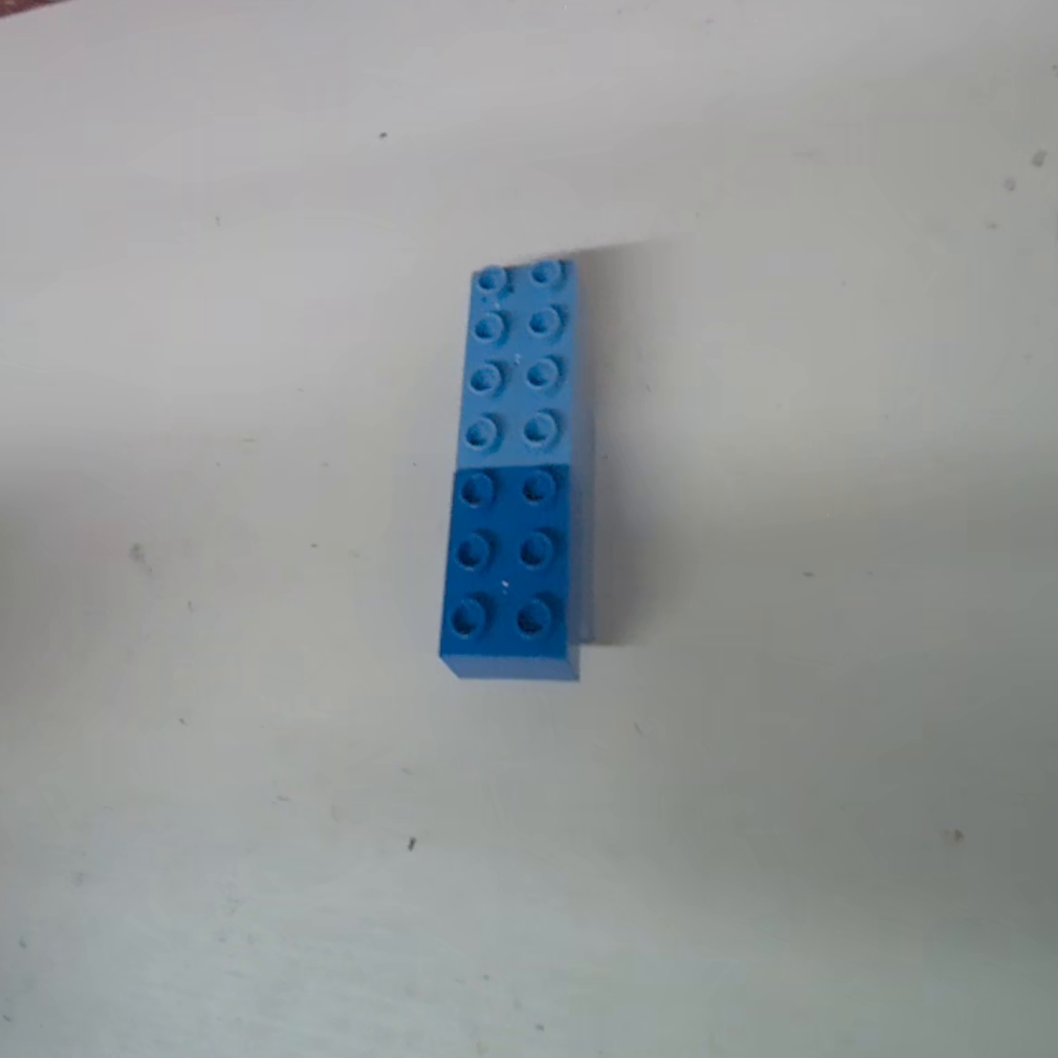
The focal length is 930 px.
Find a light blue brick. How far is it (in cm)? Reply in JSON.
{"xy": [525, 359], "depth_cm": 23.6}
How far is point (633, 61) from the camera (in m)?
0.301
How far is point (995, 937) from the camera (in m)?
0.192
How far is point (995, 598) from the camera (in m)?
0.213
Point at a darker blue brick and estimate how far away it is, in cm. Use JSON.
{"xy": [514, 566], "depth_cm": 21.9}
